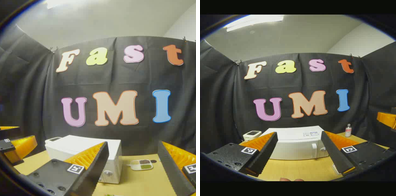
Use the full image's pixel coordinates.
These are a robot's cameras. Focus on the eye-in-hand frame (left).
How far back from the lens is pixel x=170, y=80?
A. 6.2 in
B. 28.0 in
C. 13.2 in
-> B
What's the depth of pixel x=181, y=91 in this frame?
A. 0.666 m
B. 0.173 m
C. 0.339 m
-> A
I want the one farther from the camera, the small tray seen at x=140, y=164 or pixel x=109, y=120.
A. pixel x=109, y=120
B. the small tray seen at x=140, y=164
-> A
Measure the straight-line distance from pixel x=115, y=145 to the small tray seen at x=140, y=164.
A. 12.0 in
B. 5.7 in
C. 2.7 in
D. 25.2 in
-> A
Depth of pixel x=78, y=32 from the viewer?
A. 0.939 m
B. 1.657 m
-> B
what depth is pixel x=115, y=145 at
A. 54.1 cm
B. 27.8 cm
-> A
